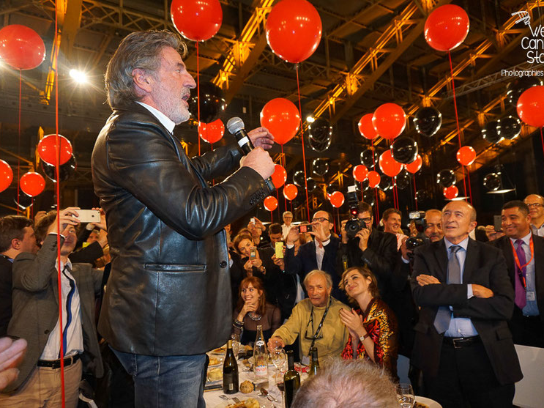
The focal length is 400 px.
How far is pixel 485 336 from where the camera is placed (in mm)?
2260

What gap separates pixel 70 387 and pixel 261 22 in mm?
7186

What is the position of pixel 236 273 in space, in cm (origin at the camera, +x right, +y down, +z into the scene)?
(-37, 71, 407)

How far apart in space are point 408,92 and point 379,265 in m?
9.32

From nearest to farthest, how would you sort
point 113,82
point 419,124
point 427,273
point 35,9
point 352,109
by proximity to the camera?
point 113,82, point 427,273, point 419,124, point 35,9, point 352,109

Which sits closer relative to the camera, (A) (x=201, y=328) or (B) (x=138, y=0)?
(A) (x=201, y=328)

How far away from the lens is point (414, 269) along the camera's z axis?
2734mm

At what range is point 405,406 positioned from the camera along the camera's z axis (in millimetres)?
1489

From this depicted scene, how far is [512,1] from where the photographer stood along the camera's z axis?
927 centimetres

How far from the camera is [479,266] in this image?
2461mm

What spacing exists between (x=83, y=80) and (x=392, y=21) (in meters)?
6.66

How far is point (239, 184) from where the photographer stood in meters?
0.92

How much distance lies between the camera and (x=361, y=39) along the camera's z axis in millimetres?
10054

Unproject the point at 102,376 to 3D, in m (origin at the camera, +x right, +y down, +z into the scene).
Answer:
(-1.26, 1.29, 3.01)

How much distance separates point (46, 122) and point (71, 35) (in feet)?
5.91

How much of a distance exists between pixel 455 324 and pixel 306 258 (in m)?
1.75

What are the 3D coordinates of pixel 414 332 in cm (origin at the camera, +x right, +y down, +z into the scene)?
(124, 112, 339)

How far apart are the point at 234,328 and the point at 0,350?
251cm

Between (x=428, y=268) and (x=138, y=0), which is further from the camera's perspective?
(x=138, y=0)

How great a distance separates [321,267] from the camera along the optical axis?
3855mm

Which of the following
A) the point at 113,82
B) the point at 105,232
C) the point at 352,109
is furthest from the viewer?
the point at 352,109

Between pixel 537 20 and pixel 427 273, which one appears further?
pixel 537 20

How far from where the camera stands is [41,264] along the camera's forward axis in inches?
91.4
